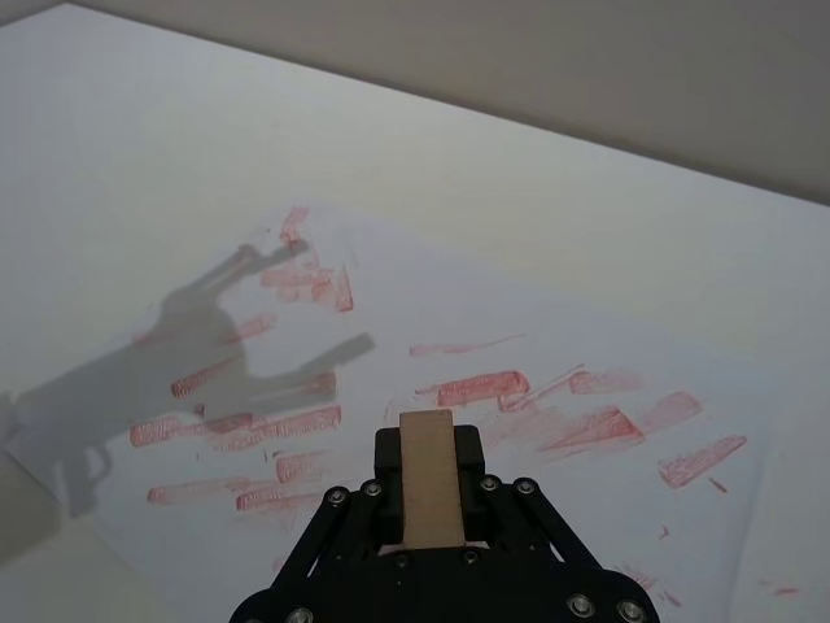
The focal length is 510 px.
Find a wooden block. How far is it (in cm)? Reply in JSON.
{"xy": [433, 522], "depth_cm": 13.9}
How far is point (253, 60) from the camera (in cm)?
46.4
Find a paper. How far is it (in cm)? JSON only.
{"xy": [200, 440], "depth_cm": 23.0}
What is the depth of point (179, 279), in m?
0.298
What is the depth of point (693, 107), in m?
0.303
